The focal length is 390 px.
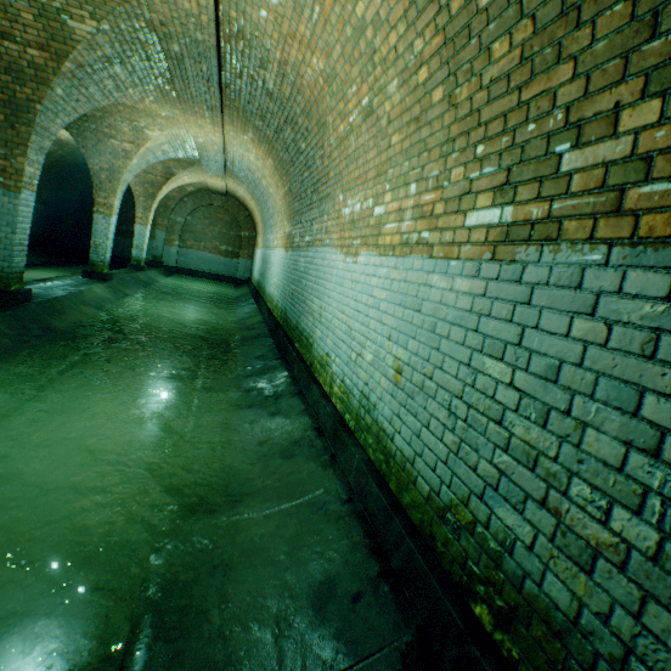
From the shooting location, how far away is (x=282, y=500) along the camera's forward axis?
3.08 meters

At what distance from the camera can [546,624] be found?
4.81 feet

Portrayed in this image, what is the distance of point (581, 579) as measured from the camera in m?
1.35

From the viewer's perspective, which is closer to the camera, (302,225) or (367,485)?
(367,485)

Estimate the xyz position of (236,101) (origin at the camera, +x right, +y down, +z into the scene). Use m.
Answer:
(-1.85, -4.38, 7.01)

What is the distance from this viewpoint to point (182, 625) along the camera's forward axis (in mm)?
2091

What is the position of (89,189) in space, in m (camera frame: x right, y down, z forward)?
(-12.29, -7.36, 18.94)

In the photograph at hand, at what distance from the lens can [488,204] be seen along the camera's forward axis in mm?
2017

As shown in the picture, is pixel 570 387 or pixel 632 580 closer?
pixel 632 580

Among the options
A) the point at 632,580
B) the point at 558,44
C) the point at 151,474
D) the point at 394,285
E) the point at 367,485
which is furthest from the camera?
the point at 151,474

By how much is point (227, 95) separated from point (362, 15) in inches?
192

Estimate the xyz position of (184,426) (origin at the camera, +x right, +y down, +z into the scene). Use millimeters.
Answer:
(-1633, 965, 4245)

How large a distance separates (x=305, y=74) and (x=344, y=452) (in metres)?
4.29

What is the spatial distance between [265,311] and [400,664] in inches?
364

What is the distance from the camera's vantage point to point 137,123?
9.30 metres

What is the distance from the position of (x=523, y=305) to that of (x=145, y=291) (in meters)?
13.1

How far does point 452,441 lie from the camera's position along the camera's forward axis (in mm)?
2113

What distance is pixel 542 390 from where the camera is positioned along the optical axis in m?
1.59

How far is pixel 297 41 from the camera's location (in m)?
4.11

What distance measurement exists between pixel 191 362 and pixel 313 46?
16.8 feet

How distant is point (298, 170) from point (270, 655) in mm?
6811

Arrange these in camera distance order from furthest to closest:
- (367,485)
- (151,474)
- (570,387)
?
(151,474)
(367,485)
(570,387)

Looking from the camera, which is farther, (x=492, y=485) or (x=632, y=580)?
(x=492, y=485)
